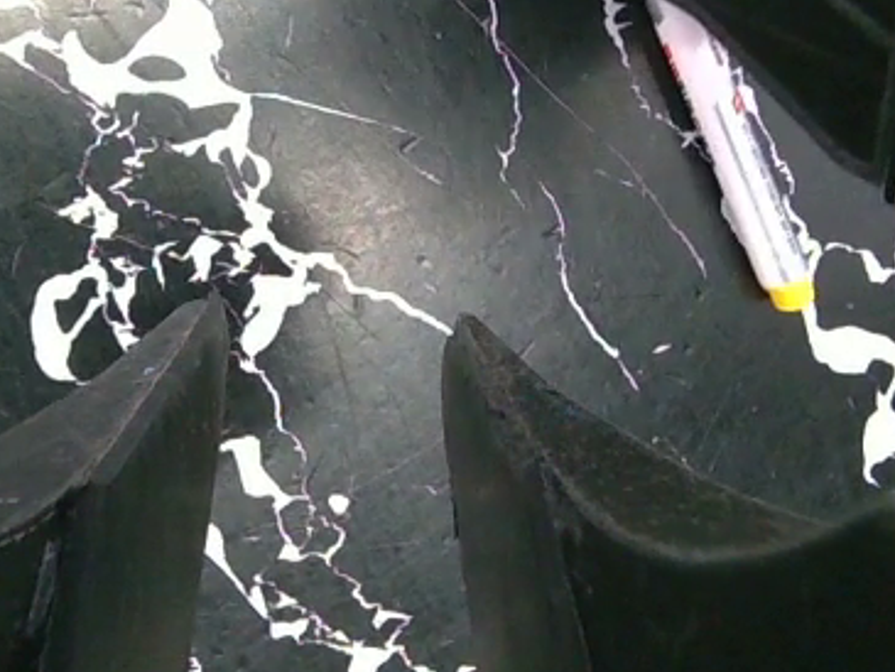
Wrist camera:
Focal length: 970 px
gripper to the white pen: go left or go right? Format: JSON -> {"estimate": "right"}
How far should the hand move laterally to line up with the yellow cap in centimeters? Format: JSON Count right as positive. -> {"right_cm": 10.4}
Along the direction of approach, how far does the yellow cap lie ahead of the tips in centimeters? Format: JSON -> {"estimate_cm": 4.3}
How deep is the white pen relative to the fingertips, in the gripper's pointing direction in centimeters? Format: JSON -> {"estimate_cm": 5.3}
